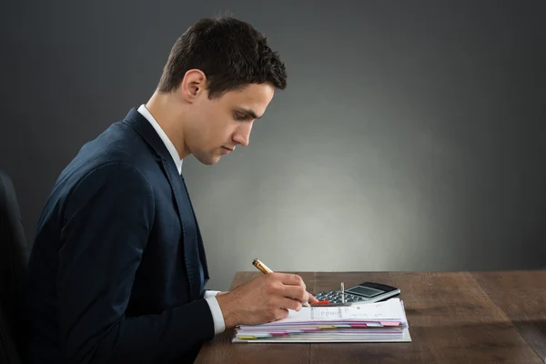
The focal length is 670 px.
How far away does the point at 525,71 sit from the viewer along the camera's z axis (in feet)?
10.8

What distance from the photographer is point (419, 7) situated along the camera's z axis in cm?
329

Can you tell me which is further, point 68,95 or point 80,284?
point 68,95

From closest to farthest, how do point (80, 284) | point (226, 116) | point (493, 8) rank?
point (80, 284) → point (226, 116) → point (493, 8)

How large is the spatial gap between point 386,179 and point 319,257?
1.74 feet

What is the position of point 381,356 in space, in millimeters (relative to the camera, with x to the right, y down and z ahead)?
(191, 305, 1169)

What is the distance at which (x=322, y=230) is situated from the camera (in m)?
3.44

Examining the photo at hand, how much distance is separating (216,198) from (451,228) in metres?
1.21

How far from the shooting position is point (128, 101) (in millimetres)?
3414

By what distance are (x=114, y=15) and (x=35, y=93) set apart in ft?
1.87

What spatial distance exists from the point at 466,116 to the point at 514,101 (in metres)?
0.24

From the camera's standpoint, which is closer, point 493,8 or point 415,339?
point 415,339

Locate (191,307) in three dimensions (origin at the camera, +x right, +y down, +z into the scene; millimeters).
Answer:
(-154, 236, 1260)

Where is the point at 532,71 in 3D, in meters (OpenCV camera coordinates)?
(1.28, -0.54, 3.29)

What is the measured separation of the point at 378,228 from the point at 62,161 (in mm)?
1667

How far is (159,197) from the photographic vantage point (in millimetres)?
1323

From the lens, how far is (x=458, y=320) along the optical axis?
4.46 feet

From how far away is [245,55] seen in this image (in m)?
1.46

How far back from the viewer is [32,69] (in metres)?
3.41

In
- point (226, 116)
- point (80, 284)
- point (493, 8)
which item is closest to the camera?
point (80, 284)

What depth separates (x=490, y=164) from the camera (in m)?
3.34

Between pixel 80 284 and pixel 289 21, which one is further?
pixel 289 21

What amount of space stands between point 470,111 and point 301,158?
87cm
